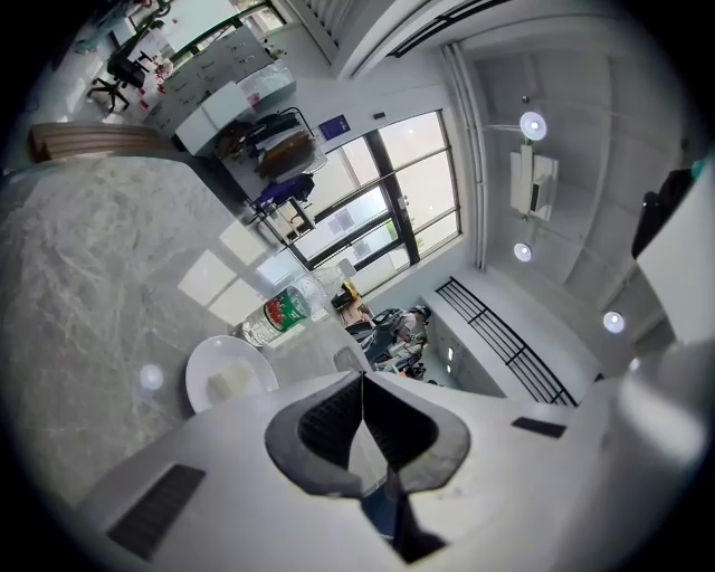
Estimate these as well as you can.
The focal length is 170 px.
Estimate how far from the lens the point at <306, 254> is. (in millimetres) ~3798mm.
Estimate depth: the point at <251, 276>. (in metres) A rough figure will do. ~0.43m.
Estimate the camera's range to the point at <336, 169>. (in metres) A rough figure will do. ~2.98m.
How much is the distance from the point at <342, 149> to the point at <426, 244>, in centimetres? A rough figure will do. ~346cm.
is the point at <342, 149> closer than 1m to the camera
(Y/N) N.
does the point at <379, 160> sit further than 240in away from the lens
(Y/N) N.
